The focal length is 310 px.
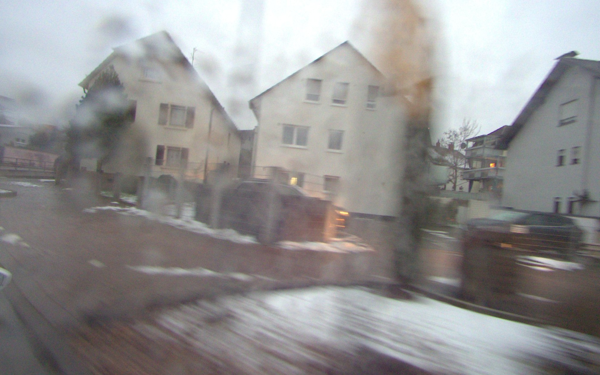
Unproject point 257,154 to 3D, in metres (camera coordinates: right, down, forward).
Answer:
(-2.79, -2.56, 19.65)

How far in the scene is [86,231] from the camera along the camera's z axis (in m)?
6.89

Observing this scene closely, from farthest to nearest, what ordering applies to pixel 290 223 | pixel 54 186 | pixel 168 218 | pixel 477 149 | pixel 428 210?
pixel 477 149 > pixel 54 186 > pixel 168 218 > pixel 290 223 > pixel 428 210

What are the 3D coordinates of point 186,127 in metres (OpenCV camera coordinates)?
(-7.43, -4.24, 19.95)

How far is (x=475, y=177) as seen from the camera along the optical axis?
1521 inches

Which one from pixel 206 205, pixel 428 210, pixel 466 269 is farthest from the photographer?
pixel 206 205

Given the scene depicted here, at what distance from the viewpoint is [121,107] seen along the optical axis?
18.1m

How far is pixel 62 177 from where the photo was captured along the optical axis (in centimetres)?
1826

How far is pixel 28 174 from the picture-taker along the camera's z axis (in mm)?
29452

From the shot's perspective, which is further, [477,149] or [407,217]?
[477,149]

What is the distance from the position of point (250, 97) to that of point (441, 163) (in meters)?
2.86

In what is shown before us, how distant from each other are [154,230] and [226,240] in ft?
6.01

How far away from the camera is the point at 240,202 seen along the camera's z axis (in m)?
3.04

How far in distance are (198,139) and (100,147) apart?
542cm

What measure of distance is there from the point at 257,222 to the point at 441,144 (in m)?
4.56

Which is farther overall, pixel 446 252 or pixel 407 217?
pixel 446 252

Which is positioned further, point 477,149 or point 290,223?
point 477,149

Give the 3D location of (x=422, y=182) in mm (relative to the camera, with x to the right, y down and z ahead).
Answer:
(1744, -184, 4421)

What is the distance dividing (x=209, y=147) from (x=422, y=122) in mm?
18854

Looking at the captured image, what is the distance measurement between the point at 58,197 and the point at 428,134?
45.7 ft

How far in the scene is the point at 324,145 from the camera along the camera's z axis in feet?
65.1

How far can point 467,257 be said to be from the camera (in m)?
5.79

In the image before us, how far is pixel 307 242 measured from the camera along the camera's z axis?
26.7 ft
